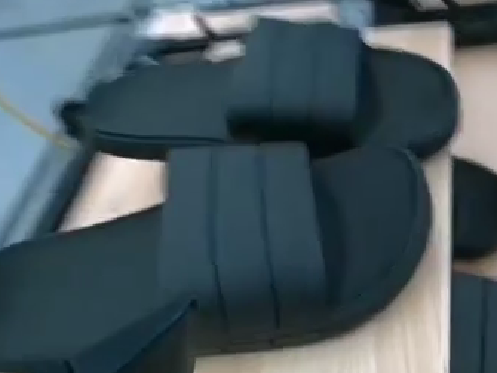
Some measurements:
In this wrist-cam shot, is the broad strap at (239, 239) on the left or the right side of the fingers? left
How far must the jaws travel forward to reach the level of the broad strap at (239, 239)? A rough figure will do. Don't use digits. eleven centimetres
